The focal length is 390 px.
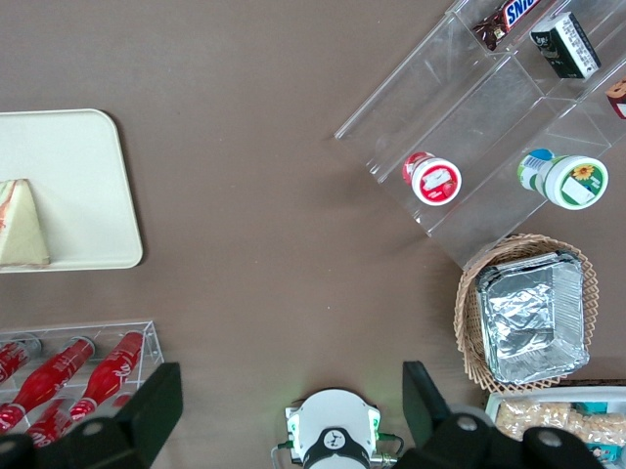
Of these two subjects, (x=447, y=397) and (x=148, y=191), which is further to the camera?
(x=447, y=397)

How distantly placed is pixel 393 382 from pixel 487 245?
1.126 feet

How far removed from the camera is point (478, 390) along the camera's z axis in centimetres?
76.4

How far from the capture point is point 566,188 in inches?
15.12

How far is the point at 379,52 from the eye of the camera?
0.552m

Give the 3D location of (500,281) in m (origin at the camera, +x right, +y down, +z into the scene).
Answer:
(0.271, 0.075, 0.582)

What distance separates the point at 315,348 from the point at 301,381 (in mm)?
80

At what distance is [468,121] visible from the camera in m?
0.583

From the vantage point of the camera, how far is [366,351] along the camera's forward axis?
2.367ft

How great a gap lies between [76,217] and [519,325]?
2.378 ft

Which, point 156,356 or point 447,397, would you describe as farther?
point 447,397

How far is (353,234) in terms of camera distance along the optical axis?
2.104ft

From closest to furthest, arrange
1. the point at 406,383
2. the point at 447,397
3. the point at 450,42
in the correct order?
1. the point at 406,383
2. the point at 450,42
3. the point at 447,397

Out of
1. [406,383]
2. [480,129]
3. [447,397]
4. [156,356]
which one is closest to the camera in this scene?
[406,383]

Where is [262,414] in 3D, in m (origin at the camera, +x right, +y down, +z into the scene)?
(-0.111, 0.362, 0.769)

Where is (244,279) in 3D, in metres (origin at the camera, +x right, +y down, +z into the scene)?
(-0.129, 0.083, 0.668)

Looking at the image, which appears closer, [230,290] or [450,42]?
[450,42]

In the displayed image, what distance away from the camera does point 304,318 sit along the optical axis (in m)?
0.695

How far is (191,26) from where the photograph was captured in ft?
1.768

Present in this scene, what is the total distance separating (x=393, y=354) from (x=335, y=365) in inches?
4.42

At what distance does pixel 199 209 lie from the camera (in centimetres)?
62.5

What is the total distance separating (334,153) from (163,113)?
25.9 cm

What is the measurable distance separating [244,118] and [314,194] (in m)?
0.157
